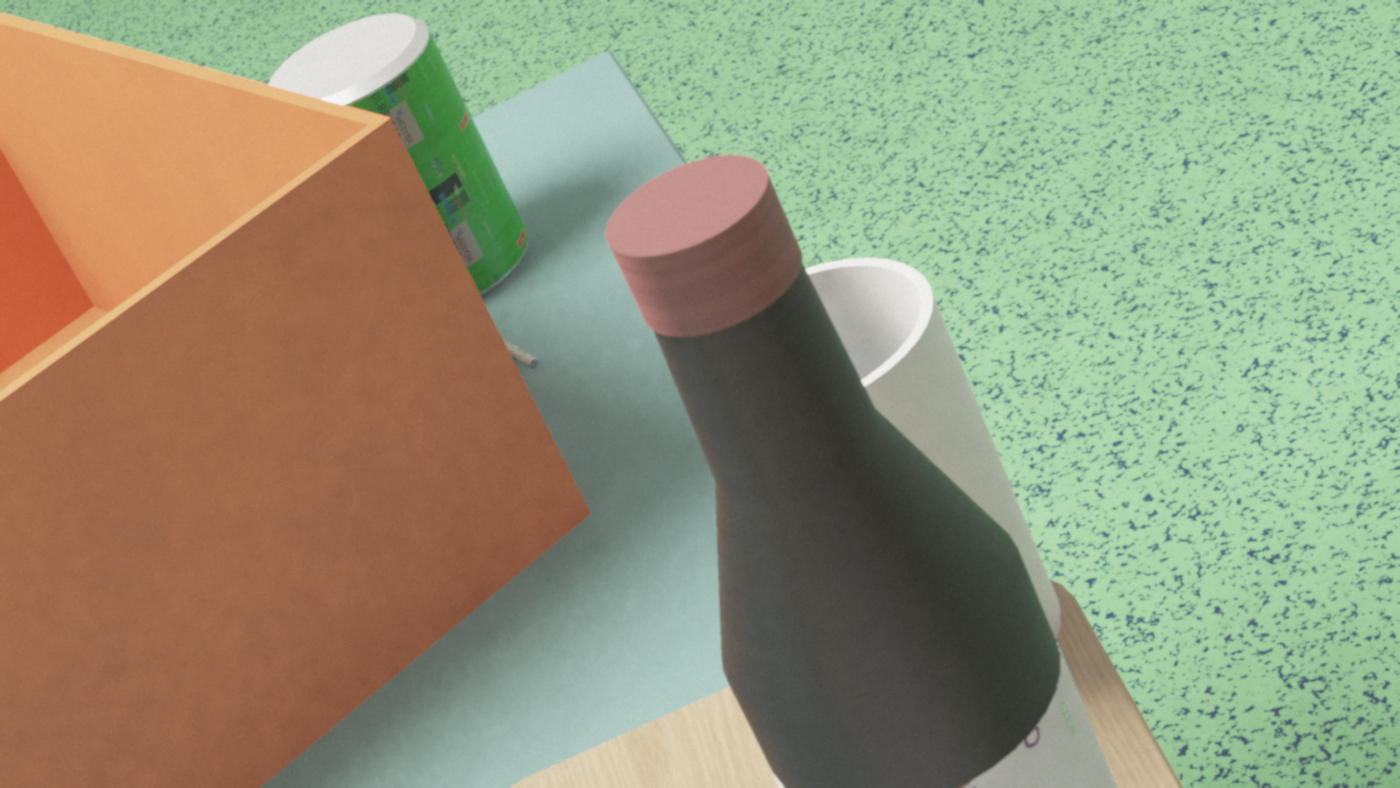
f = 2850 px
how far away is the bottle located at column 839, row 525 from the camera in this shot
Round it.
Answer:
20 inches
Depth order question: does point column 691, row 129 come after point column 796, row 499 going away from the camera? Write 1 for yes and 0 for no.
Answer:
1
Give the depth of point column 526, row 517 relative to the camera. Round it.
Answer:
39 inches
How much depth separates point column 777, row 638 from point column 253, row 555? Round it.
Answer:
17 inches
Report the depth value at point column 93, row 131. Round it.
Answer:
46 inches
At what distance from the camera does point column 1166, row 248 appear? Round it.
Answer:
86 inches
